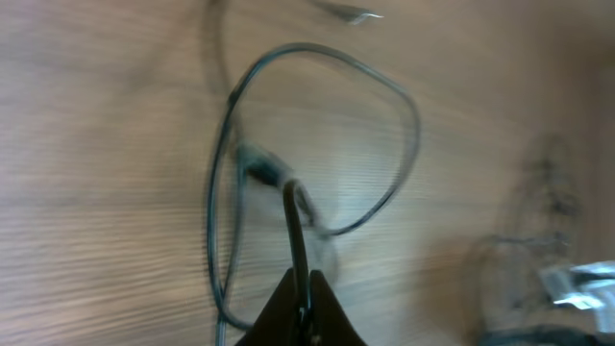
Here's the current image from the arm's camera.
Is it the point at 26,207 or the point at 489,322 that's closer to the camera? -> the point at 26,207
Find the depth of the point at 553,46. -> approx. 45.9 cm
Tell me which of the point at 518,234 and the point at 458,290 sits nearer to the lens. -> the point at 458,290
